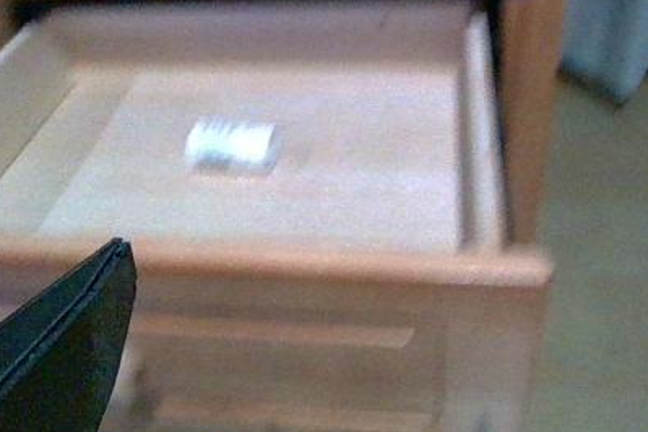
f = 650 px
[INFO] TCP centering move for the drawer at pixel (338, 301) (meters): 0.015 left, 0.131 down
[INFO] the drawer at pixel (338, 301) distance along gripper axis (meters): 0.121
